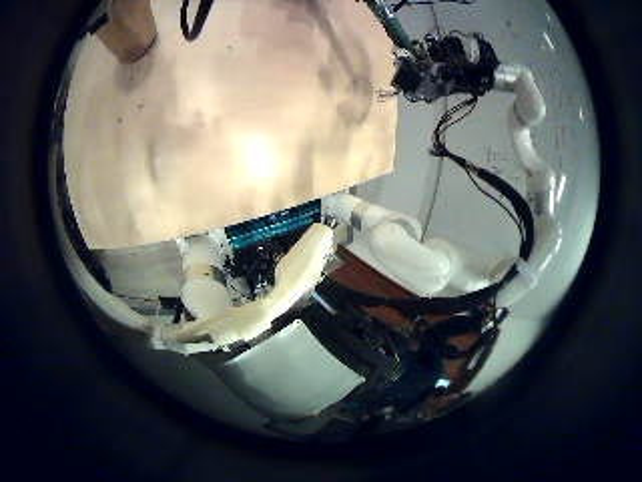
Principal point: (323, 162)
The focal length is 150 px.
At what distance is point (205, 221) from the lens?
0.891ft

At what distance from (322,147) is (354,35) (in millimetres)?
428

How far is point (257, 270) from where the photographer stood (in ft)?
1.383

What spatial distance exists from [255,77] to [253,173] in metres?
0.217

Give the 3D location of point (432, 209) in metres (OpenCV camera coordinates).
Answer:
(0.835, 0.359, 0.975)

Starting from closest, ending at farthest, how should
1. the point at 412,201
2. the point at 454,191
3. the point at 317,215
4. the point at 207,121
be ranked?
the point at 207,121 < the point at 317,215 < the point at 454,191 < the point at 412,201

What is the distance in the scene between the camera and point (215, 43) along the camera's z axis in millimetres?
215

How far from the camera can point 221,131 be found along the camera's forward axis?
0.889 feet

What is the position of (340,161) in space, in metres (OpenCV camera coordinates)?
(0.055, -0.004, 0.495)

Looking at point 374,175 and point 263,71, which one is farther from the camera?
point 374,175

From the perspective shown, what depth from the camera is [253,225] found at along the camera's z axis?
1.327ft

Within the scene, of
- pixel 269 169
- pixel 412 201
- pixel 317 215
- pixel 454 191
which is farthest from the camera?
pixel 412 201

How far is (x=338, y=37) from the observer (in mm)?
396

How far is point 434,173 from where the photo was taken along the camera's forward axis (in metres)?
0.944

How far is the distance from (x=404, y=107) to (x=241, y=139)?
1144mm

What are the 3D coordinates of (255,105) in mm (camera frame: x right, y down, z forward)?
(-148, -126, 304)

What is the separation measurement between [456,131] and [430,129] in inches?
7.41

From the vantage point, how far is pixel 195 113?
230 millimetres

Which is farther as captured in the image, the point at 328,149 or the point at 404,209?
the point at 404,209

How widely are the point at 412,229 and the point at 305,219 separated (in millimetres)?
333

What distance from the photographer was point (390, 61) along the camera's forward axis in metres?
0.596

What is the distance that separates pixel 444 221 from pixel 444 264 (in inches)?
40.60

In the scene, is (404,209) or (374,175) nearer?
(374,175)
